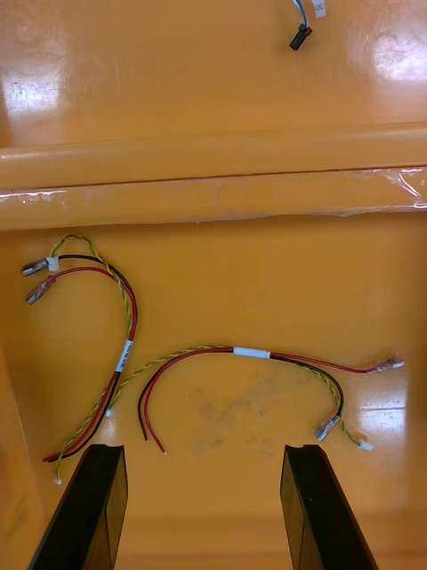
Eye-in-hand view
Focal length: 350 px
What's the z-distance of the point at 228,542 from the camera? The camera is 27.2 centimeters from the point at 228,542.
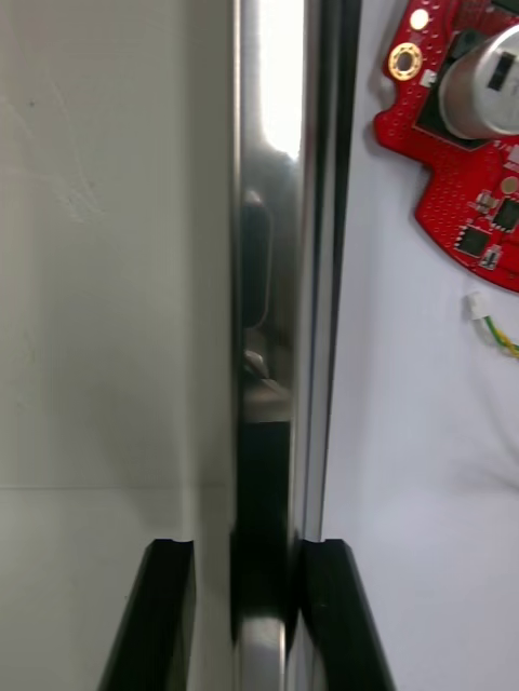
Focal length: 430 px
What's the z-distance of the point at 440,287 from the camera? The camera is 9.8 centimeters from the point at 440,287.
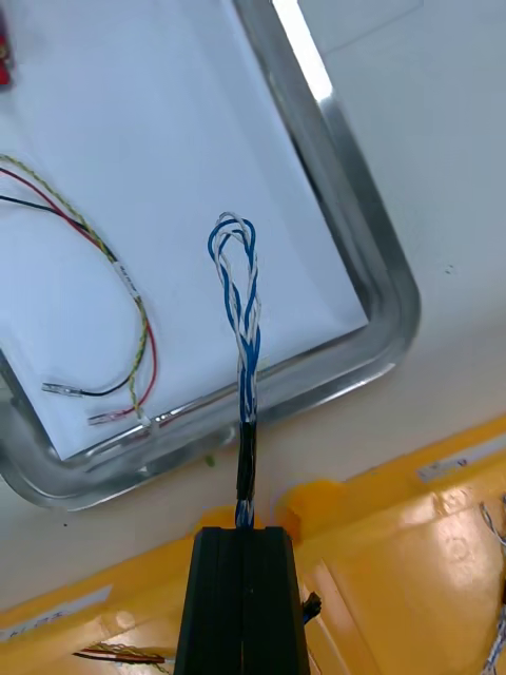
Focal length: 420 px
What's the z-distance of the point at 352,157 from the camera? The camera is 20.9 centimeters from the point at 352,157.
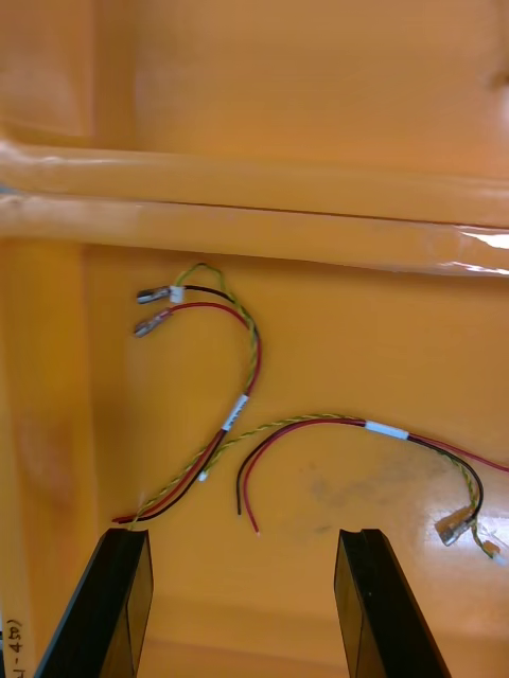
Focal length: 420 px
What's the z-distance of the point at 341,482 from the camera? The camera is 23.6 centimeters from the point at 341,482.
